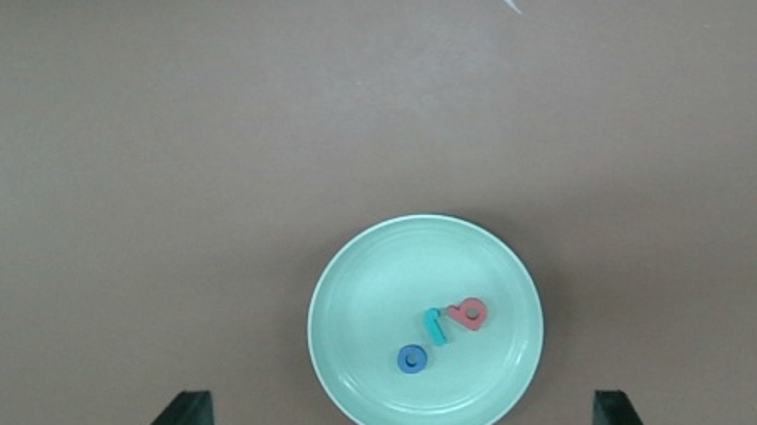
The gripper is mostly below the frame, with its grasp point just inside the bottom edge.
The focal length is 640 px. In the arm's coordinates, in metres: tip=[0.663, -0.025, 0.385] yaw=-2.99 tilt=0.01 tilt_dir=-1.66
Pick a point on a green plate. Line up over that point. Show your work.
Green plate: pixel (360, 371)
Going straight down, the gripper lands at: (433, 197)
Gap right in the image ≈ -0.067 m
Gap up in the image ≈ -0.149 m
Image right, in the arm's axes = (cos(yaw), sin(yaw)) = (cos(-2.99), sin(-2.99)) = (-0.989, -0.151)
Image up, in the arm's axes = (-sin(yaw), cos(yaw)) = (0.151, -0.989)
Move = gap right × image right + gap up × image up = -0.067 × (-0.989, -0.151) + (-0.149) × (0.151, -0.989) = (0.044, 0.157) m
Target = tip + move = (0.663, -0.025) + (0.044, 0.157) = (0.707, 0.132) m
Length of the move = √(0.044² + 0.157²) = 0.163 m
Lined up before moving (within 0.02 m)? 0.163 ≥ 0.02, so no
